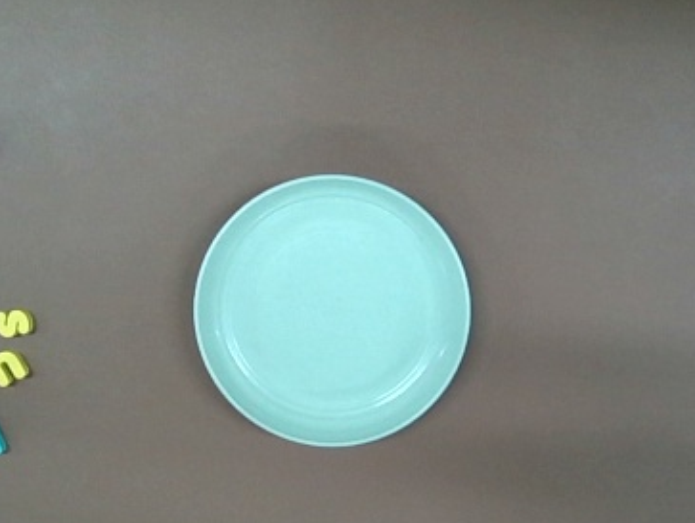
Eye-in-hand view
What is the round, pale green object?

It is a plate.

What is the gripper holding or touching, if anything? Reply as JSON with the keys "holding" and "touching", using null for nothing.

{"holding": null, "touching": null}

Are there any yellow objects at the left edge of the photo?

Yes, there are.

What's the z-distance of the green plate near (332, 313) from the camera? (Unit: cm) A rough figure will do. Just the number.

55

